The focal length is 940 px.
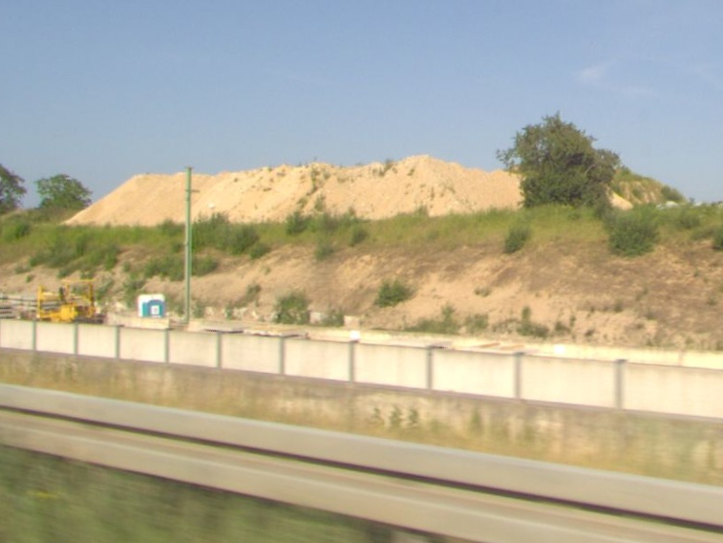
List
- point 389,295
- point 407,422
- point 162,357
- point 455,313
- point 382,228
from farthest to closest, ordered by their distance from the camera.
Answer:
point 382,228
point 389,295
point 455,313
point 162,357
point 407,422

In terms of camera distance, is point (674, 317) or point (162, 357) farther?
point (674, 317)

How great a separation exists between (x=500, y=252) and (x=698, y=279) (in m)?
14.5

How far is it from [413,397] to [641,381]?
19.7 ft

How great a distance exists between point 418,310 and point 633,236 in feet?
42.9

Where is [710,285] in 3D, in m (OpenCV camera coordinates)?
(16.84, 0.71, 43.44)

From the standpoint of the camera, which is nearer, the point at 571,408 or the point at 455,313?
the point at 571,408

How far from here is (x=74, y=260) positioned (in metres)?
85.5

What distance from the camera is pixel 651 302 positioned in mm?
43508

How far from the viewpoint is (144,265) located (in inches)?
3117

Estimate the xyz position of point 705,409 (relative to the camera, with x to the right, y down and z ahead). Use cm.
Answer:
(668, 263, 1754)

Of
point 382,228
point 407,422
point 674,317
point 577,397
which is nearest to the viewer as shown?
point 577,397

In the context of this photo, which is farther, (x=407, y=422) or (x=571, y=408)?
(x=407, y=422)

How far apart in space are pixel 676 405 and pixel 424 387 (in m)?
6.54

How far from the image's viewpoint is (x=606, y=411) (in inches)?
750

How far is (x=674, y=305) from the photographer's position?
42.7m

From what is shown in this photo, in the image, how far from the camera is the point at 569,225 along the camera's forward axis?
5573 cm

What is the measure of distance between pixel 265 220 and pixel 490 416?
58.8m

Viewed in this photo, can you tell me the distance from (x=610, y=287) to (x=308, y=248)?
2848 cm

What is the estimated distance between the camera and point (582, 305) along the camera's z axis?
4591cm

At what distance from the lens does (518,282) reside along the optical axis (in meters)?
51.8

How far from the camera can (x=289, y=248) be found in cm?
7175

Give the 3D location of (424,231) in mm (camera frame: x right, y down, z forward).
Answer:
(4369, -2577, 64365)
